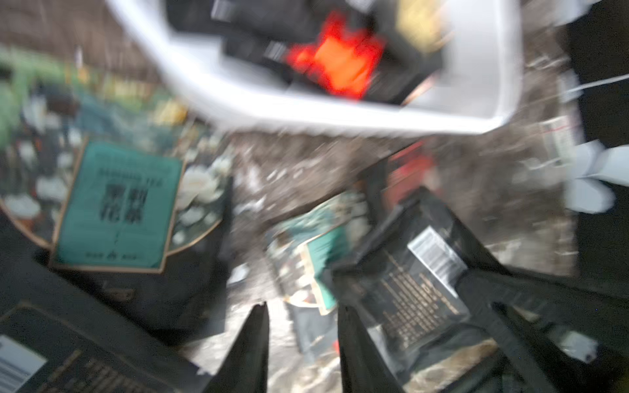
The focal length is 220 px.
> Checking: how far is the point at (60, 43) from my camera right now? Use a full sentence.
Relative to the camera, the point at (60, 43) sits at a depth of 9.8 cm.
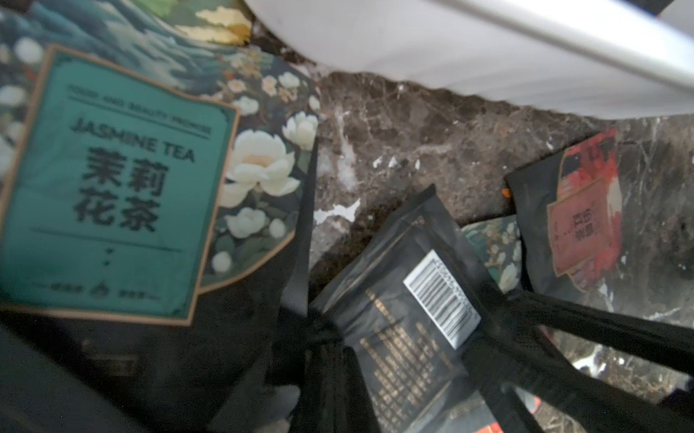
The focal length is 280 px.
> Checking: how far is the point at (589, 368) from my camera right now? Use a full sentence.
Relative to the camera, the point at (589, 368) sits at a depth of 18.1 cm.
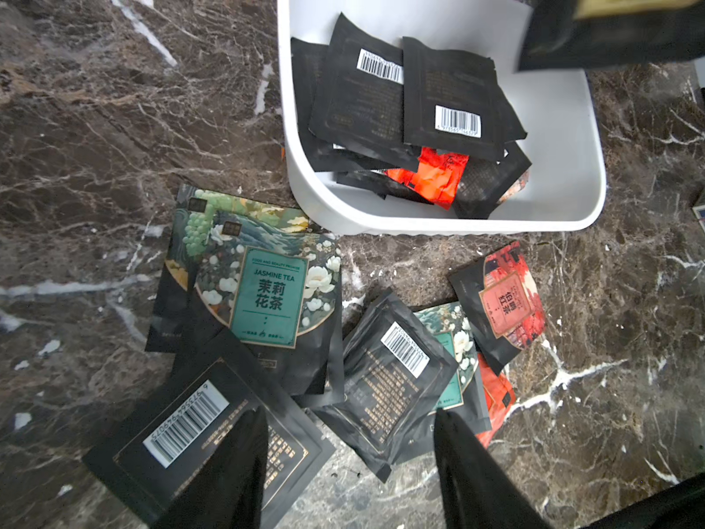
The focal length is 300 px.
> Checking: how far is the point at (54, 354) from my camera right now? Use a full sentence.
Relative to the camera, the point at (54, 354) sits at a depth of 14.9 cm.
